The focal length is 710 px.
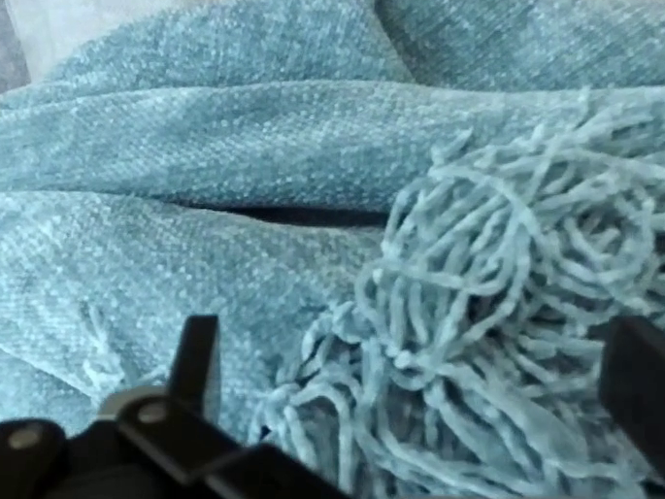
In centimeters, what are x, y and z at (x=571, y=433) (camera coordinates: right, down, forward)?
(5.0, 3.9, 15.4)

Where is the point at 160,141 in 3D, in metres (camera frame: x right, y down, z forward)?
(-0.064, -0.040, 0.261)

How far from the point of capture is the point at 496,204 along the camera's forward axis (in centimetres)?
17.4

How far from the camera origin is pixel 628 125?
20.5 cm

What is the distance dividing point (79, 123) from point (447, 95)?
0.146 meters

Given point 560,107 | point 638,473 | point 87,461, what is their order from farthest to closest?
point 560,107, point 638,473, point 87,461

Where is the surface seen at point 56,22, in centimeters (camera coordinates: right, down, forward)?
(-13.5, -11.1, 34.2)

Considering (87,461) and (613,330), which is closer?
(87,461)

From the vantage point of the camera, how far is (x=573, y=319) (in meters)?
0.168

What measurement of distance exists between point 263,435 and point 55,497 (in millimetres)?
90

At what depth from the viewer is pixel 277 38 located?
0.268 meters

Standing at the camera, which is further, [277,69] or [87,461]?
[277,69]

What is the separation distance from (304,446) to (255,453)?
0.257 ft

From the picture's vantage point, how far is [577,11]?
0.259m

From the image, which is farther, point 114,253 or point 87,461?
point 114,253

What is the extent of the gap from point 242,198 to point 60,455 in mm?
151

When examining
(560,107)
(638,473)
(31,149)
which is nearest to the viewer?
(638,473)

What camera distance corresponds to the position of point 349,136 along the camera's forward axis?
234 millimetres

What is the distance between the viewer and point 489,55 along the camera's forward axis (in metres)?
0.264

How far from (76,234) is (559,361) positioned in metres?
0.161

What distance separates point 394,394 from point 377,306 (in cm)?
2.1

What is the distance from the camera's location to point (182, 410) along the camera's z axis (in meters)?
0.114

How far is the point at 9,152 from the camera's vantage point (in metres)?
0.305
